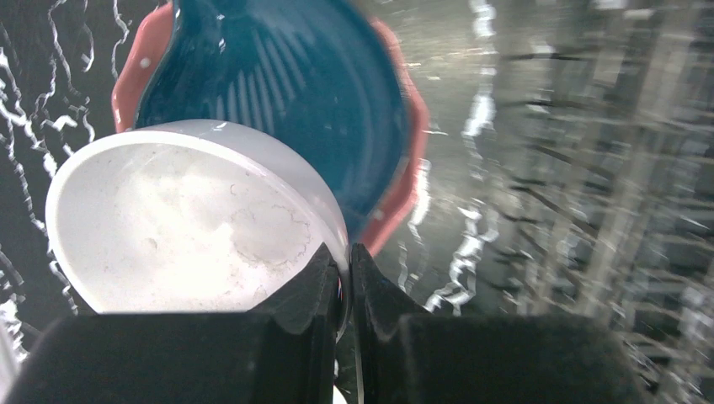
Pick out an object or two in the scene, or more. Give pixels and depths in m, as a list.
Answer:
- white bowl [194, 227]: 0.147 m
- pink scalloped plate [402, 168]: 0.232 m
- dark blue plate [311, 101]: 0.211 m

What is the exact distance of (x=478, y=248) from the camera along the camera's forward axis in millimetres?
273

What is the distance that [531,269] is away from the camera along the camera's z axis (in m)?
0.28

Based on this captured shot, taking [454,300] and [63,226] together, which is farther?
[454,300]

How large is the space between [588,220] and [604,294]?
0.218ft

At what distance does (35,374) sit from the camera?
0.03 m

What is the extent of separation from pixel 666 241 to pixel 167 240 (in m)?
0.33

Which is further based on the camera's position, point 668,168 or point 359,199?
point 668,168

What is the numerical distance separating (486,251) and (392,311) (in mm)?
217

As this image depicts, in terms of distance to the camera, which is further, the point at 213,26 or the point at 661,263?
the point at 661,263

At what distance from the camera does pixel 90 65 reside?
9.36 inches

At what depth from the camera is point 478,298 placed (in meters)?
0.29

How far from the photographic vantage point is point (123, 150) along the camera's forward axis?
12.1 centimetres

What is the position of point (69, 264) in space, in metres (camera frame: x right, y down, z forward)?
(-0.099, 0.021, 0.127)

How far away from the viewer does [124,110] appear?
0.22m

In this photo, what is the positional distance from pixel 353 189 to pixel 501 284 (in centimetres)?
15.0

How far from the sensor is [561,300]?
286mm

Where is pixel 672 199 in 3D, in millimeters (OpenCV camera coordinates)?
(229, -4, 256)
